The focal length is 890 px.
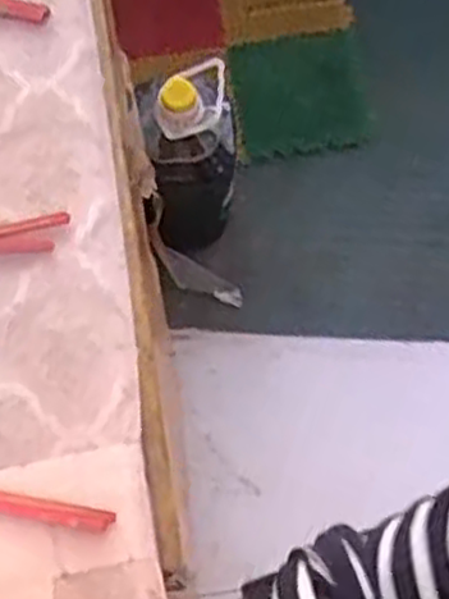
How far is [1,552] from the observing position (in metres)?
0.43

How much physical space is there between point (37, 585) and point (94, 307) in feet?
0.49

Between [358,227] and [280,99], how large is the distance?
0.26 meters

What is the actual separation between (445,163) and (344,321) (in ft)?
1.06

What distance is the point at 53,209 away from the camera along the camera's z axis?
1.657ft

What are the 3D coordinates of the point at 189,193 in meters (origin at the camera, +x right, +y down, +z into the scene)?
(-0.049, -0.145, 1.259)

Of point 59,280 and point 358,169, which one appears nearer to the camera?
point 59,280

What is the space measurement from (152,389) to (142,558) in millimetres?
109

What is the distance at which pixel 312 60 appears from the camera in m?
1.59

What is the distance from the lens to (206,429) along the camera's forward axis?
135.9 centimetres

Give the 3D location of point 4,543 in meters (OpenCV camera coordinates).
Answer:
(-0.110, 0.122, 0.434)

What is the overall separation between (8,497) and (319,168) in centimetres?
116.4

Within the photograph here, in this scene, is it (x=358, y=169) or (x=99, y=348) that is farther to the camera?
(x=358, y=169)

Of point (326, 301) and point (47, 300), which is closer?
point (47, 300)

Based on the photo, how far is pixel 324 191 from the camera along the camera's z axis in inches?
59.32

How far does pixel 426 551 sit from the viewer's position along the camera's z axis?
0.30 meters

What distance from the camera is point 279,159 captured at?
1.52 meters

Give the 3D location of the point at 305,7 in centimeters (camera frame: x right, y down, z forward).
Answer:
(14.3, -52.4, 166.8)

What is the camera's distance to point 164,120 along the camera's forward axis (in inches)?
45.62

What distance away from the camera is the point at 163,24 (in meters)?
1.71

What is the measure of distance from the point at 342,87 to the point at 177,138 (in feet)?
1.72
